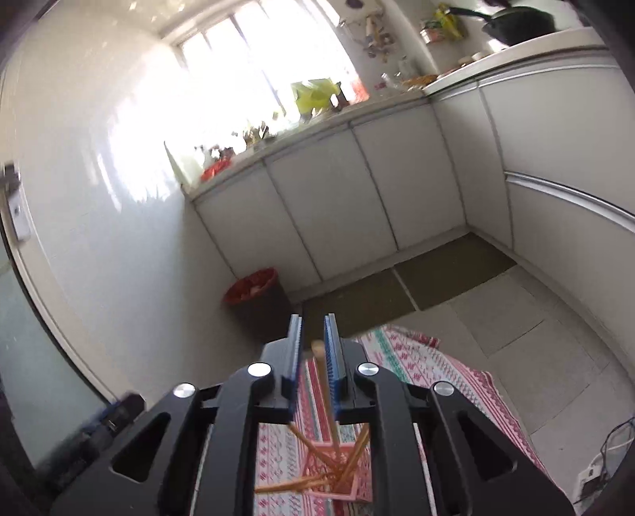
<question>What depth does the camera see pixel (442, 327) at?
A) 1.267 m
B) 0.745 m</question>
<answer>B</answer>
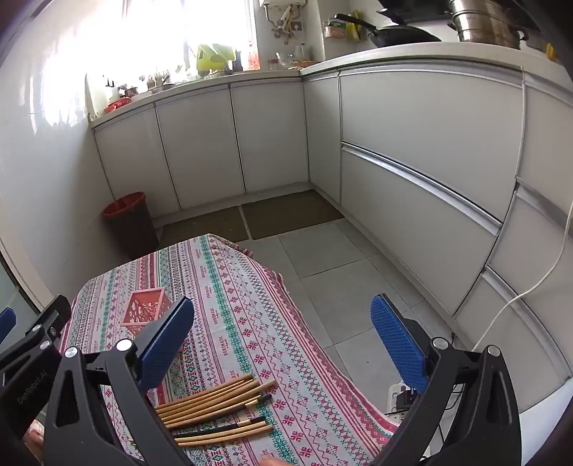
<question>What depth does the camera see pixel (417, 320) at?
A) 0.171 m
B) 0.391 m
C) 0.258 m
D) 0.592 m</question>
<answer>D</answer>
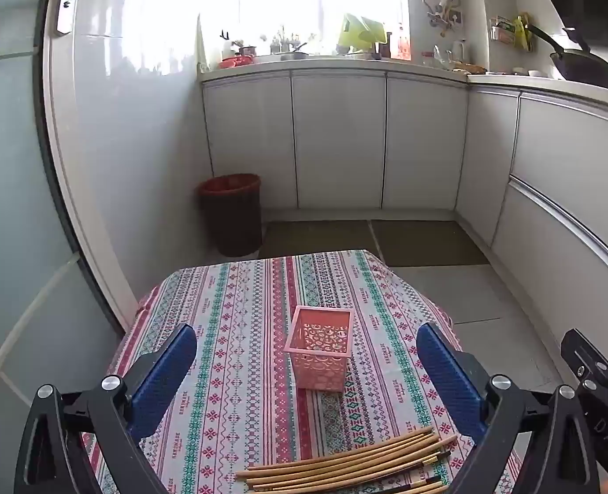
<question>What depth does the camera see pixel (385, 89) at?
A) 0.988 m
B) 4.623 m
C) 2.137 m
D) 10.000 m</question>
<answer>A</answer>
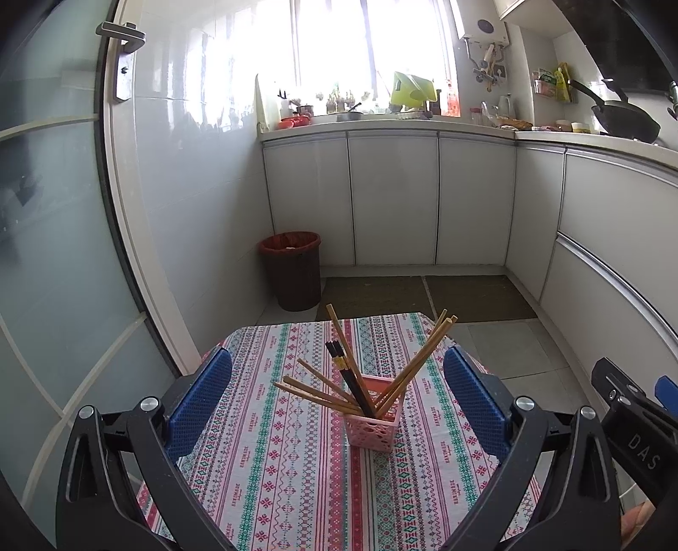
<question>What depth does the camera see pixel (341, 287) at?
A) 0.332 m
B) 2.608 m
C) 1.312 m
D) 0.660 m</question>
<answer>C</answer>
